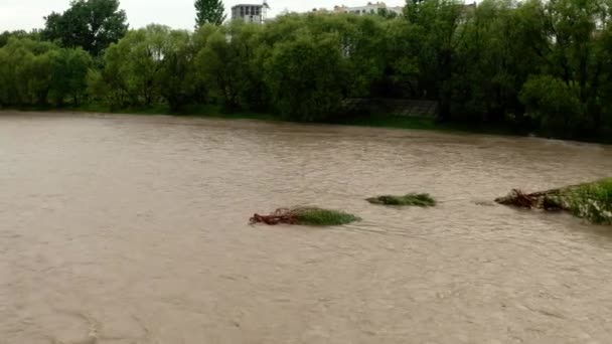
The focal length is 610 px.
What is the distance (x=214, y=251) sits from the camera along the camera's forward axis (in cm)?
1350

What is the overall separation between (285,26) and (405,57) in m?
13.2

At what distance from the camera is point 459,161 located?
30.1 m

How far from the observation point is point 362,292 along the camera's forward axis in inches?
440

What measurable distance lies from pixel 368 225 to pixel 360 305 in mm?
5692

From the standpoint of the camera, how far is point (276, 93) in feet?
177

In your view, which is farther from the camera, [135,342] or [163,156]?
[163,156]

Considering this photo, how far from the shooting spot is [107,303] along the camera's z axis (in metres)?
10.3

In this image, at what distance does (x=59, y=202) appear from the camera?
18297 mm

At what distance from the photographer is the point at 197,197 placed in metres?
19.4

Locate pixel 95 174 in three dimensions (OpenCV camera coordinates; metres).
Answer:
(-8.28, 0.10, 23.86)

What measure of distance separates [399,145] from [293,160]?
34.4 feet

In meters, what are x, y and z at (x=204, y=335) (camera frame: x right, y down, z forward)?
(-1.52, 2.46, 9.12)

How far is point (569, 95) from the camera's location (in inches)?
1560

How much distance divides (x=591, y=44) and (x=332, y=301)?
36390 mm

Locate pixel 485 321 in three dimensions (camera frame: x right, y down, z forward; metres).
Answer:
(2.94, 2.45, 9.96)

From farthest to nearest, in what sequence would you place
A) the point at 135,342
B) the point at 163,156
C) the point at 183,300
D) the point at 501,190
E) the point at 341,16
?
the point at 341,16 → the point at 163,156 → the point at 501,190 → the point at 183,300 → the point at 135,342

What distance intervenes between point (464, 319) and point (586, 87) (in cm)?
3574

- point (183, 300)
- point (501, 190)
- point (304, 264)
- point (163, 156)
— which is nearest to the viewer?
point (183, 300)

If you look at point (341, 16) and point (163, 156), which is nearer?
point (163, 156)

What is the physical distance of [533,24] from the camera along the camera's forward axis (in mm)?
42406

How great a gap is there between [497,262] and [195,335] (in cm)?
715
